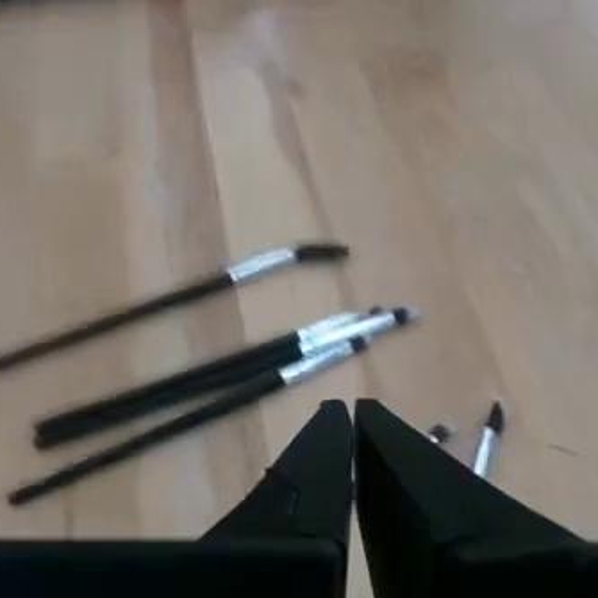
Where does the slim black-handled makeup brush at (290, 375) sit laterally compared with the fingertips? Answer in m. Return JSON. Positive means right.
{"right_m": -0.01}
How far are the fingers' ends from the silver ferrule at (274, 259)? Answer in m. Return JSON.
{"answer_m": 0.15}
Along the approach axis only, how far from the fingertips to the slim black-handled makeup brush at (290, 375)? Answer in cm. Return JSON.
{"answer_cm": 10}
